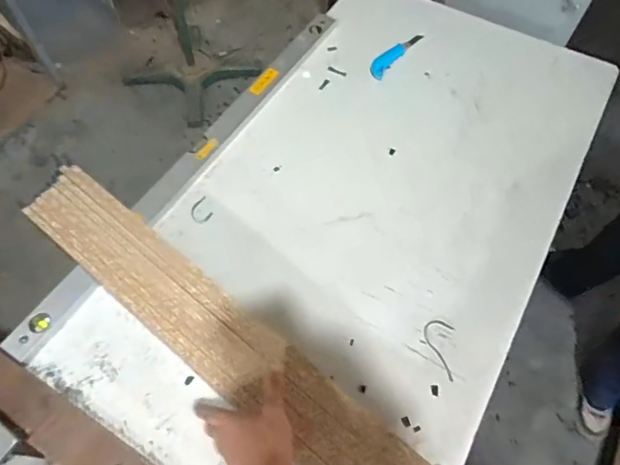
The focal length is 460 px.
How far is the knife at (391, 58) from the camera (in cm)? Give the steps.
Edges: (374, 78), (418, 34)
Physical span parallel to the image plane ≈ 14.9 cm
Apparent span = √((418 - 374)² + (78 - 34)²) = 62 px
Distance from the camera = focal length × physical span / apparent span = 460 × 14.9 / 62 = 110.5 cm
